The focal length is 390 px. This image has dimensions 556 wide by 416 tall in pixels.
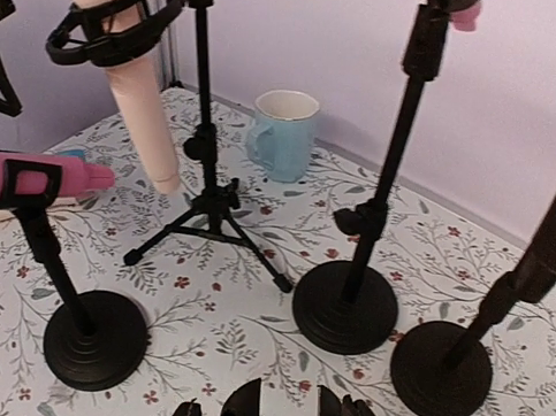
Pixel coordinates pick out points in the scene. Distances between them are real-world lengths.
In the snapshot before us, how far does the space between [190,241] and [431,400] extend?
0.32m

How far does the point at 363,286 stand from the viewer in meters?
0.40

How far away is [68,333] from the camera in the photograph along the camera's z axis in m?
0.34

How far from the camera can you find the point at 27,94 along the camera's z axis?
1.923ft

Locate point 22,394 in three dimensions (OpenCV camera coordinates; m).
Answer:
(-0.250, 0.182, 0.296)

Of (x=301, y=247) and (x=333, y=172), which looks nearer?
(x=301, y=247)

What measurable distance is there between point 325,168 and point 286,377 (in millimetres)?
332

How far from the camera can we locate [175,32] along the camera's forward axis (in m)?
0.76

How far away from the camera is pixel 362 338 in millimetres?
361

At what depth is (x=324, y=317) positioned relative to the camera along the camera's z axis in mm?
374

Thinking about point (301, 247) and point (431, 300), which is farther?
point (301, 247)

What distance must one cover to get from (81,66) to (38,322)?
1.666ft

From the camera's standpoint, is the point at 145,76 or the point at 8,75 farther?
the point at 8,75

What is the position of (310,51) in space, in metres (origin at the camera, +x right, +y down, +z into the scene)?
(0.052, -0.248, 0.586)

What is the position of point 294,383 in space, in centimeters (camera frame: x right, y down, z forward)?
(1.5, 16.2, 33.7)

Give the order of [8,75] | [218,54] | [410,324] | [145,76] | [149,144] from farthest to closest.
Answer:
[218,54], [8,75], [410,324], [149,144], [145,76]

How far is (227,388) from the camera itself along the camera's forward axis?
1.083 ft

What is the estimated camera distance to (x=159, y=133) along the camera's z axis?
291 mm

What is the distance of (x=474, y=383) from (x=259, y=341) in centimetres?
21.8

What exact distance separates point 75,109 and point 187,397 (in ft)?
2.00

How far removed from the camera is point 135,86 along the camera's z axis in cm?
25.1

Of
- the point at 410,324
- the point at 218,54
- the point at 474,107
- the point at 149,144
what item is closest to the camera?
the point at 149,144

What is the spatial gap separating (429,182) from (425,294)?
0.22 metres
